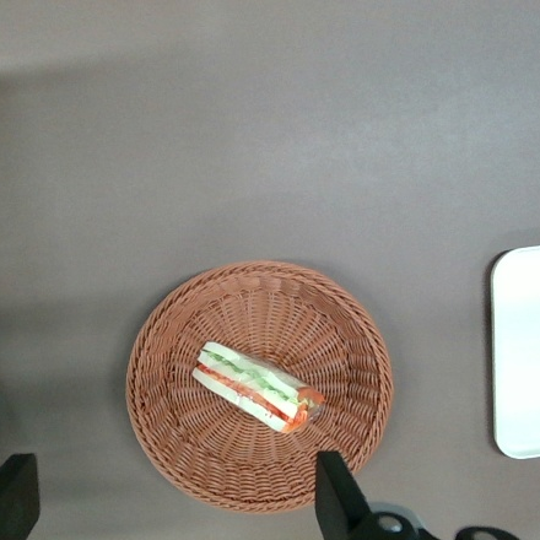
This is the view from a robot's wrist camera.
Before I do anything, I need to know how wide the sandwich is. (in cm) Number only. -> 5.2
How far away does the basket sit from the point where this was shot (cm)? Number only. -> 56.4
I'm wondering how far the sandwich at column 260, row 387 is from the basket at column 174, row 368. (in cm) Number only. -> 13.1
